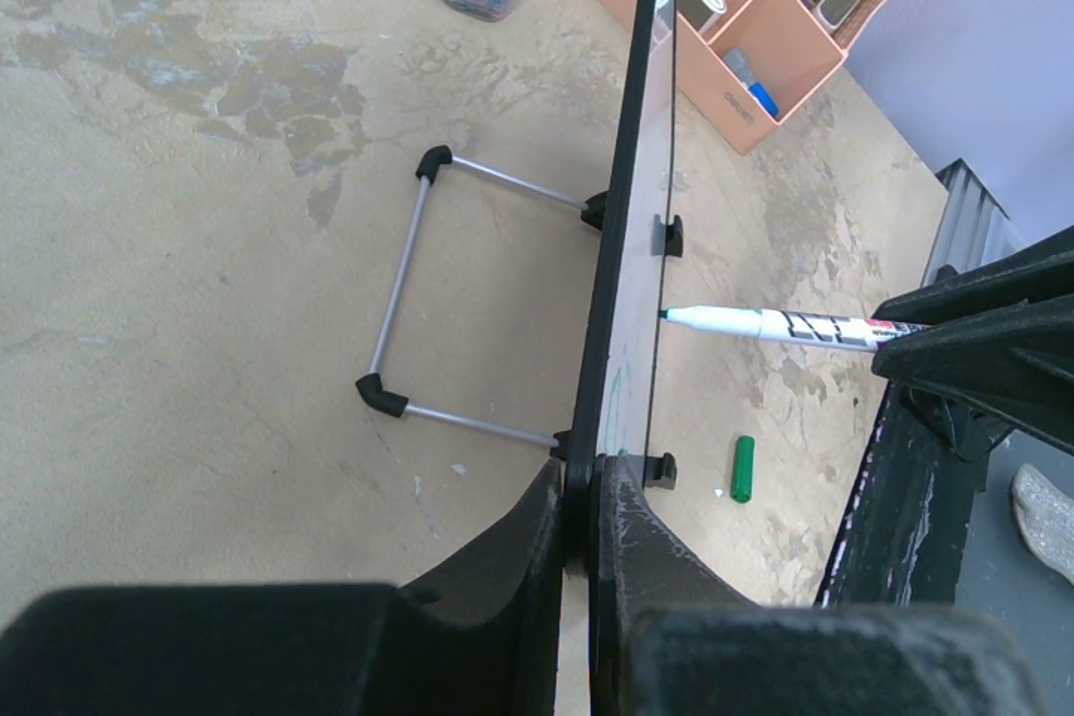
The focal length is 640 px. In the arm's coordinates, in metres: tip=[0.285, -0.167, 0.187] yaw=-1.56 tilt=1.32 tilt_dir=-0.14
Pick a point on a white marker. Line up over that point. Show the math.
White marker: pixel (828, 331)
Going straight down, the gripper lands at: (409, 566)
Gap right in the picture ≈ 0.078 m
Gap up in the picture ≈ 0.053 m
Picture right, in the arm's axes = (cos(yaw), sin(yaw)) = (cos(-1.56), sin(-1.56)) = (0.011, -1.000)
Picture up, in the arm's axes = (-sin(yaw), cos(yaw)) = (1.000, 0.011)
Move = gap right × picture right + gap up × picture up = 0.078 × (0.011, -1.000) + 0.053 × (1.000, 0.011) = (0.054, -0.077) m
Target = tip + move = (0.285, -0.167) + (0.054, -0.077) = (0.339, -0.244) m
Distance to move = √(0.054² + (-0.077)²) = 0.094 m
Lined up to begin with (within 0.02 m)? 0.094 ≥ 0.02, so no
